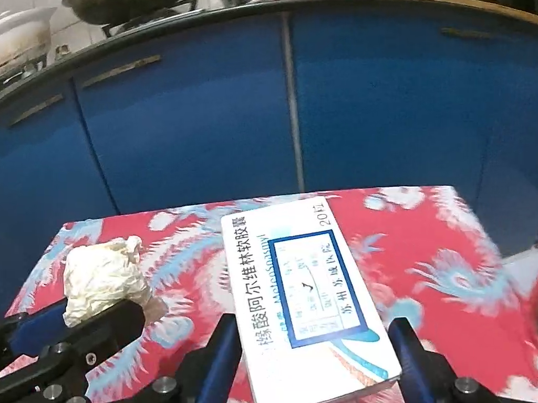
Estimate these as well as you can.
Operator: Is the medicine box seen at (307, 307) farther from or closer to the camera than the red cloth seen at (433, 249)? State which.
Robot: closer
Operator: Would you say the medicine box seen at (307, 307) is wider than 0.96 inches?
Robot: yes
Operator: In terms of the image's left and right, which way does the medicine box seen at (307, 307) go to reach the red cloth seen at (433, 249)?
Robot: right
